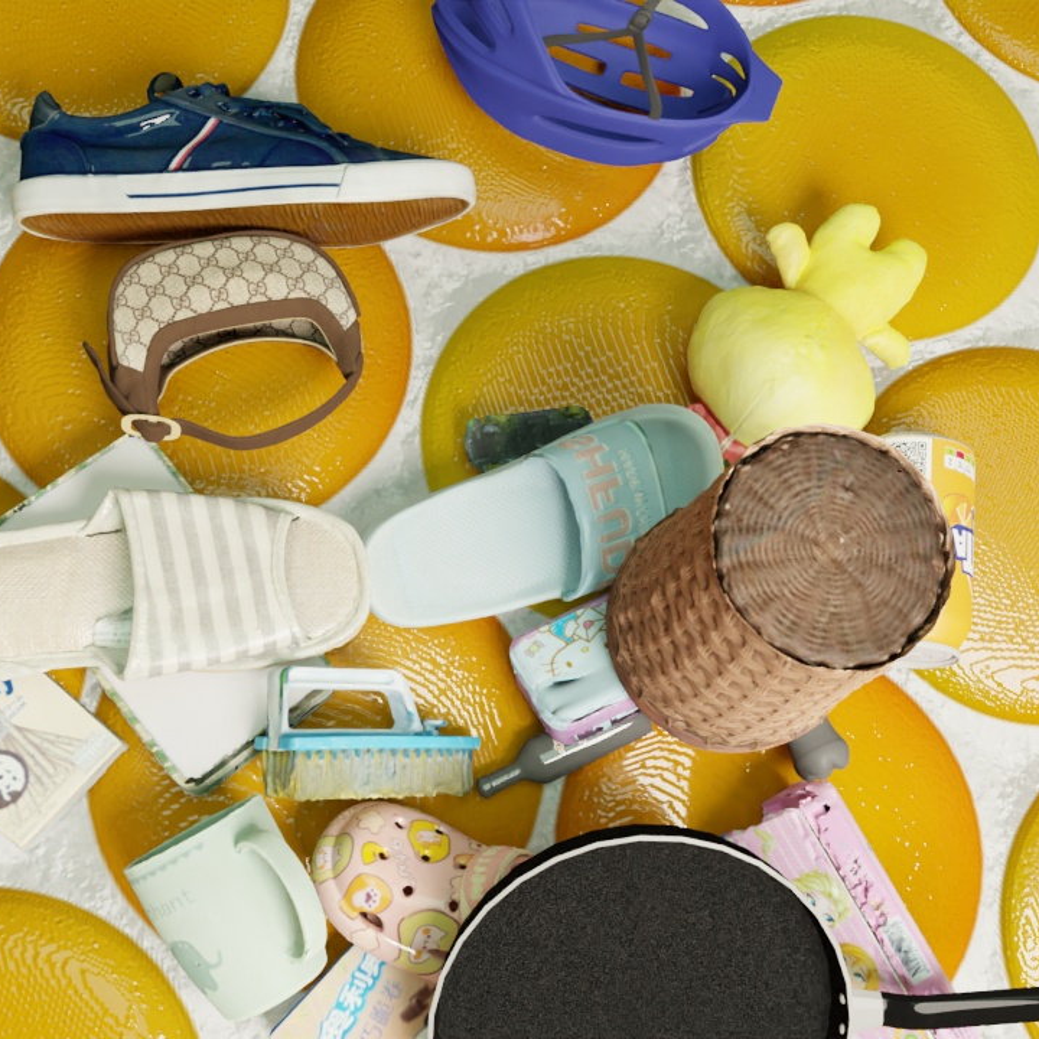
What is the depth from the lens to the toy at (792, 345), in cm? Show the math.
Edge pixels: (853, 203), (853, 429)
Real span parallel to the image plane ~ 15.1 cm
Apparent span = 429 - 203 = 226 px
Focal length ~ 1320 px
Depth = focal length * real span / apparent span = 1320 * 15.1 / 226 = 88.2 cm
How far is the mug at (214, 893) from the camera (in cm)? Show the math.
Edge pixels: (186, 829), (288, 998)
Real span parallel to the image plane ~ 10.9 cm
Apparent span = sqrt((288 - 186)**2 + (998 - 829)**2) = 197 px
Depth = focal length * real span / apparent span = 1320 * 10.9 / 197 = 73.0 cm
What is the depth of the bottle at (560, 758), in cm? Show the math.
Edge pixels: (475, 787), (646, 716)
Real span parallel to the image plane ~ 11.4 cm
Apparent span = sqrt((646 - 475)**2 + (787 - 716)**2) = 185 px
Depth = focal length * real span / apparent span = 1320 * 11.4 / 185 = 81.3 cm
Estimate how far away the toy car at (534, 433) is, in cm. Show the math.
Edge pixels: (467, 458), (587, 409)
Real span parallel to the image plane ~ 8.5 cm
Apparent span = sqrt((587 - 467)**2 + (458 - 409)**2) = 130 px
Depth = focal length * real span / apparent span = 1320 * 8.5 / 130 = 86.3 cm
